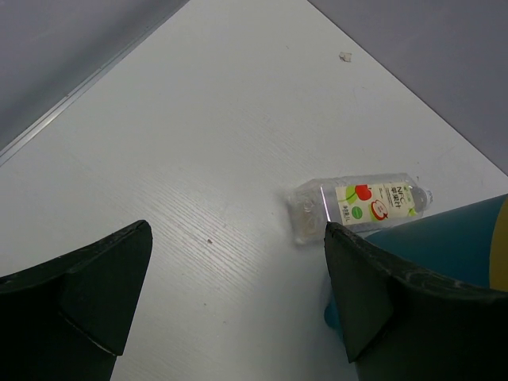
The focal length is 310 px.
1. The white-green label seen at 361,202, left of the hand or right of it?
right
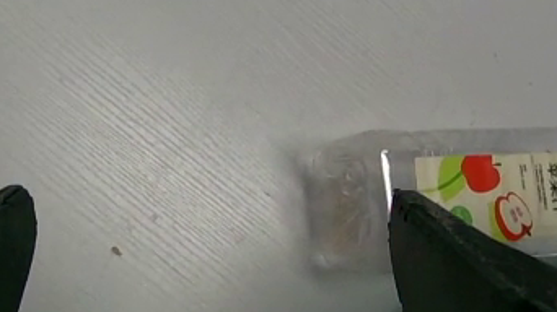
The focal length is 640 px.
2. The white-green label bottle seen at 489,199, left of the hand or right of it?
right
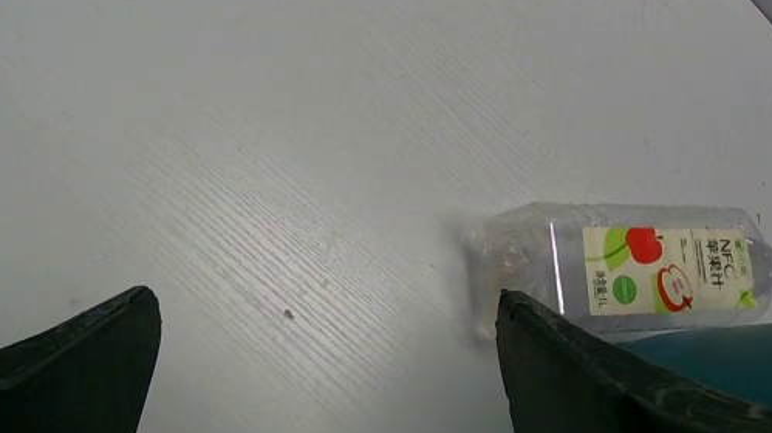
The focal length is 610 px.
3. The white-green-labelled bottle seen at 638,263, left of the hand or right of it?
right
